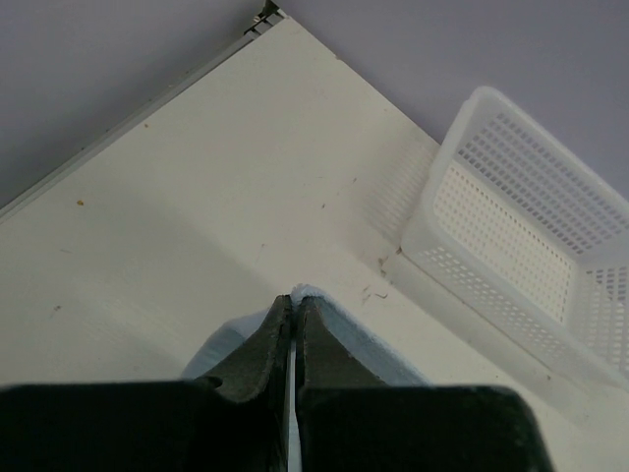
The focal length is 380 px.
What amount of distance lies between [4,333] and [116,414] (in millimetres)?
338

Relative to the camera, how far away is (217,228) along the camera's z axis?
380mm

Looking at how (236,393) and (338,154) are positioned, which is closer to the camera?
(236,393)

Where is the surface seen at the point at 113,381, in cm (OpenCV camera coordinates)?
(-16.4, 11.2, 29.9)

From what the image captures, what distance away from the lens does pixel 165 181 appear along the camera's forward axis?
1.236 ft

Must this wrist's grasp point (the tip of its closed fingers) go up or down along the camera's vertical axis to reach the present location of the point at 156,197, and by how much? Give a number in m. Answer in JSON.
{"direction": "up", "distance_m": 0.065}

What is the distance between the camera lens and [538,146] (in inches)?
19.67

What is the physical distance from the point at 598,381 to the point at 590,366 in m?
0.048

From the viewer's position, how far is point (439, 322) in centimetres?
44.5

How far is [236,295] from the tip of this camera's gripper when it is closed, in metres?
0.228

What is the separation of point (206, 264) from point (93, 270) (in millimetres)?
94

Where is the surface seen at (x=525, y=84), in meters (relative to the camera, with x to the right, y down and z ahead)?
(0.250, -0.189, 0.463)

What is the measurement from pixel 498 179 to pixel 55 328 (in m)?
0.552

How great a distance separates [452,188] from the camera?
53.5 centimetres

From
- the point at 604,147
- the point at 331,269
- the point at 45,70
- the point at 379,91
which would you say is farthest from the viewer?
the point at 379,91

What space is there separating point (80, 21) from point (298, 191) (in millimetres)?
243

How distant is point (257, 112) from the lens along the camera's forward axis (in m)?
0.452

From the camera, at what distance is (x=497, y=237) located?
1.755 feet

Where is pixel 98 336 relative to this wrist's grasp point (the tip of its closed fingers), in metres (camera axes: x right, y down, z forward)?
(-0.171, 0.054, 0.158)

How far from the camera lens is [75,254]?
1.053ft

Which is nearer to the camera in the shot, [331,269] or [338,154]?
[331,269]

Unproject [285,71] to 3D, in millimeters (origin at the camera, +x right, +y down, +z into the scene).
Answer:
(-46, -218, 495)

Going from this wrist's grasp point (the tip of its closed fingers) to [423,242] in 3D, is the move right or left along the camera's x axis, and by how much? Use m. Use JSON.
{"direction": "right", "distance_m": 0.115}

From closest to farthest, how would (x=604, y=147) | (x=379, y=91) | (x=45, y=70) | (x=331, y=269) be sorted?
(x=45, y=70), (x=331, y=269), (x=604, y=147), (x=379, y=91)

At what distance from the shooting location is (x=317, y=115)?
0.488 m

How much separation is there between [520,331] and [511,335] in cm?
2.8
